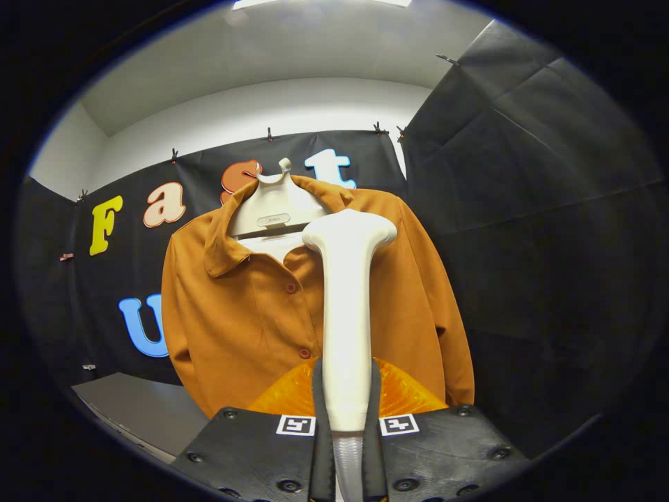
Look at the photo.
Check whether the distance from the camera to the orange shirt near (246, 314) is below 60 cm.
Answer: yes
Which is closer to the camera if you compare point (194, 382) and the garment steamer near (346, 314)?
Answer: the garment steamer near (346, 314)
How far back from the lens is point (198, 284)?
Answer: about 29.0 cm
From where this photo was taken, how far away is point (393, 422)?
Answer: about 5.6 cm
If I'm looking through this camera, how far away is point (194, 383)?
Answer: about 23.6 cm
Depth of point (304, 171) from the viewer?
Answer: about 98.7 cm
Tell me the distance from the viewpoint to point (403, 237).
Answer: about 32.8 cm
